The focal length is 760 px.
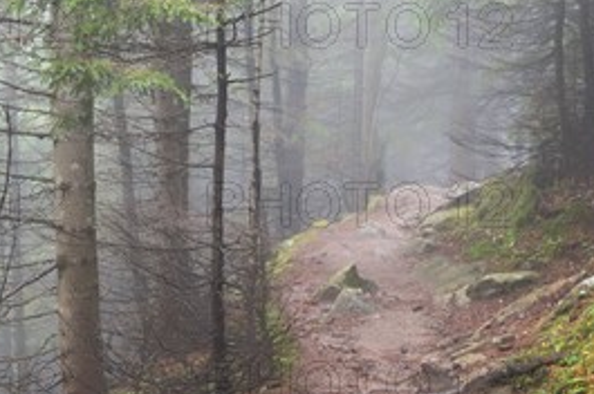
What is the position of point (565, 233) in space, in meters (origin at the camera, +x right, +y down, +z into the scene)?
(4.95, 0.66, 13.50)

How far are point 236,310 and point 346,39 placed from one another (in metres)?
24.6

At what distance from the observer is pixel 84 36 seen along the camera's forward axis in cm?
872

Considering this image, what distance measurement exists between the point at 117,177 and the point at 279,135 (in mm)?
6992

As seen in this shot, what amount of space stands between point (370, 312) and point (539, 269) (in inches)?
132

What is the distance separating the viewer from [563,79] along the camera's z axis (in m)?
14.6

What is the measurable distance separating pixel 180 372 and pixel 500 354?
4.53 meters

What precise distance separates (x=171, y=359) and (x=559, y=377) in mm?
6004

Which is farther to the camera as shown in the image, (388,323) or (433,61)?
(433,61)

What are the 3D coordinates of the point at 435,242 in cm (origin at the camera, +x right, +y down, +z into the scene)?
(332, 109, 1797)

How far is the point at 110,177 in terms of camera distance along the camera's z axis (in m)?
14.9

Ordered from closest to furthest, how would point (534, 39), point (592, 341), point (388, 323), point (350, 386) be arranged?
1. point (592, 341)
2. point (350, 386)
3. point (388, 323)
4. point (534, 39)

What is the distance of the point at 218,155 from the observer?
866cm

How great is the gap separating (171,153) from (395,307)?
5.18m

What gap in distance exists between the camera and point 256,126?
31.2 feet

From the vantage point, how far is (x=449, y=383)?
9.85 metres

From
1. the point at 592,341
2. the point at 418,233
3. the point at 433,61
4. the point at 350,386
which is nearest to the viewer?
the point at 592,341

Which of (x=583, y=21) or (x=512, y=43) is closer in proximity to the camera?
(x=583, y=21)

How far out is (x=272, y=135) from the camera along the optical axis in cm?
2173

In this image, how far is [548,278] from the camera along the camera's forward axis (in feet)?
40.7

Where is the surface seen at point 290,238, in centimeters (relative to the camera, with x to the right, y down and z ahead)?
(-15, 132, 2416)

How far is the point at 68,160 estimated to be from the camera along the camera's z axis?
9.91 m

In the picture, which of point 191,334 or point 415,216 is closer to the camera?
point 191,334
